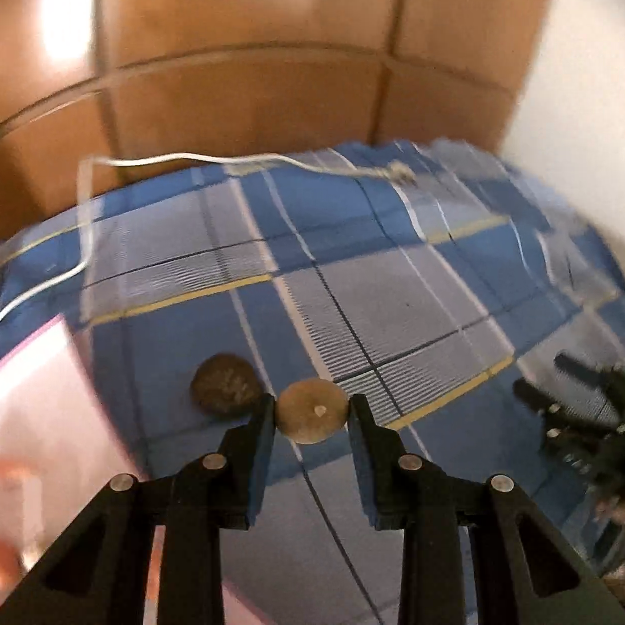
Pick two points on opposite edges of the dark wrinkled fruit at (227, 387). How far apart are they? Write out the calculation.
Physical size: about 4.3 cm
Edge pixels: (213, 417), (243, 357)
Apparent size = sqrt((243 - 213)^2 + (417 - 357)^2) = 67 px
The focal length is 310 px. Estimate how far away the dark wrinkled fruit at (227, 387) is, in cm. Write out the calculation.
Distance from the camera = focal length * physical size / apparent size = 310 * 4.3 / 67 = 19.9 cm
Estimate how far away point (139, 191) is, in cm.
31.1
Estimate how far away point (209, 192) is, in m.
0.316
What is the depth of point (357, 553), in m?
0.145
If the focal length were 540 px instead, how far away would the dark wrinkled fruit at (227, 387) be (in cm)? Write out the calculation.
Distance from the camera = focal length * physical size / apparent size = 540 * 4.3 / 67 = 34.7 cm
